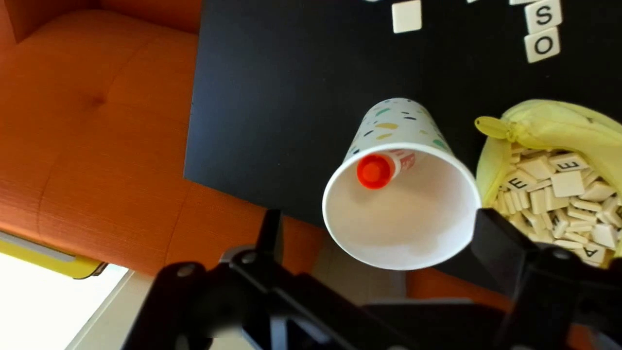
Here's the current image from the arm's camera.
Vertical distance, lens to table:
10.7 inches
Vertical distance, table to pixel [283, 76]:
0.0 inches
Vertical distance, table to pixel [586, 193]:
0.9 inches
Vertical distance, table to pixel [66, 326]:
1.2 inches
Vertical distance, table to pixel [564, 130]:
1.8 inches
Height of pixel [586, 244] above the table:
1.0 inches
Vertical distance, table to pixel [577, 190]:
1.0 inches
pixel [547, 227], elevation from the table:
0.8 inches
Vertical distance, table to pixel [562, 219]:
1.0 inches
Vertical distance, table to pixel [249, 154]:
0.0 inches
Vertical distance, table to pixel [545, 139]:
1.9 inches
